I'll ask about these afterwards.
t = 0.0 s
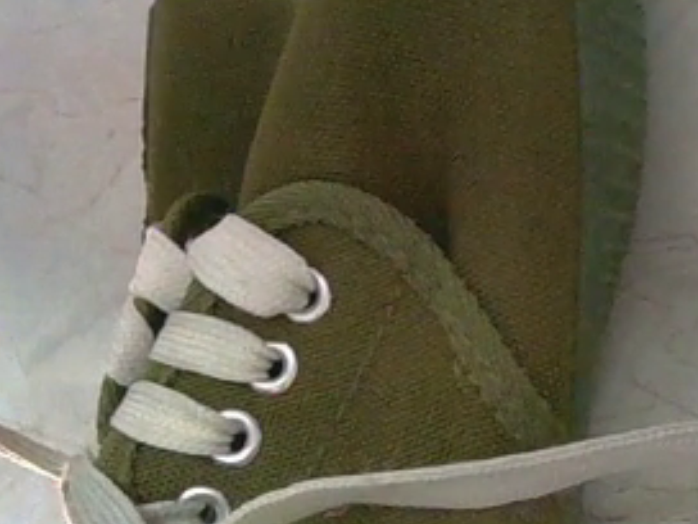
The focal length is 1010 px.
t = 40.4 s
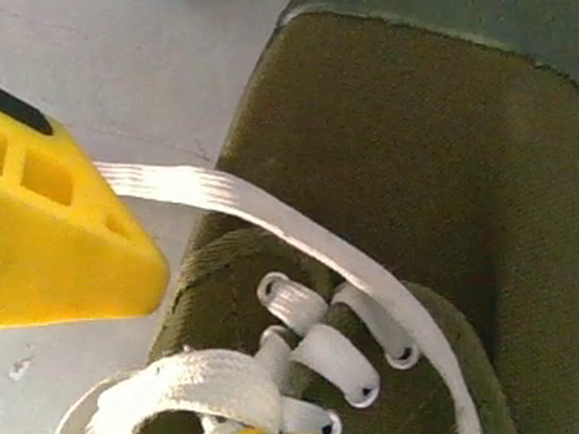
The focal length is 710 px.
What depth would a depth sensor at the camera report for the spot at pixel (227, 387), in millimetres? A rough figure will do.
89

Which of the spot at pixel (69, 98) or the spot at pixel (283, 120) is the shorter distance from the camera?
spot at pixel (283, 120)

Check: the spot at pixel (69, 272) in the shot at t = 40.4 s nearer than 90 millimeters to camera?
Nope

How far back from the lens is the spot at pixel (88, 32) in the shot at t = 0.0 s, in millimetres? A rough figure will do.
266

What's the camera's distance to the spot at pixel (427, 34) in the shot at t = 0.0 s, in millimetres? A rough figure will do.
144

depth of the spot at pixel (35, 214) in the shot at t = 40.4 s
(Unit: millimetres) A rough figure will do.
120

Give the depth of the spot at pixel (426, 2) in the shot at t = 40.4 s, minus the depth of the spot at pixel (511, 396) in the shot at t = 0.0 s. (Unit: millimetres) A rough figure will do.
28

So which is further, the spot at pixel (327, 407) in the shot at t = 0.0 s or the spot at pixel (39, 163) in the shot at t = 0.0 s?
spot at pixel (39, 163) in the shot at t = 0.0 s

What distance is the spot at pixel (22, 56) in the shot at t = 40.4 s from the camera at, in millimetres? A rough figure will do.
248

